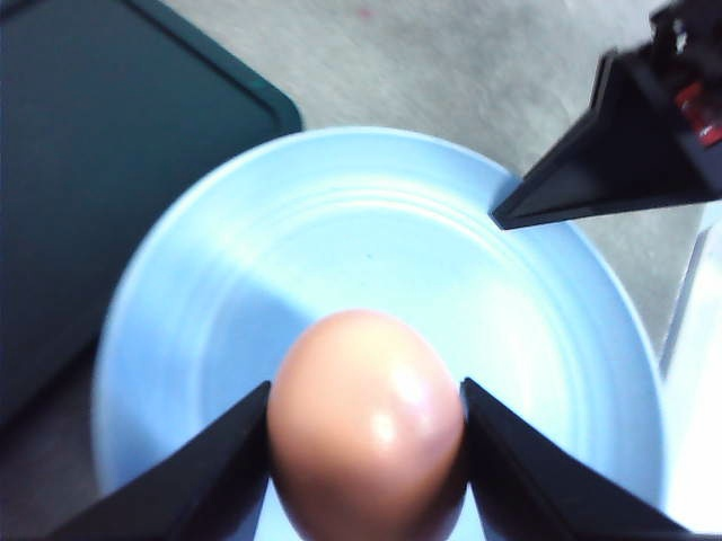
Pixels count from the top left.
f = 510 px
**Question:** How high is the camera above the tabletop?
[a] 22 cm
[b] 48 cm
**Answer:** a

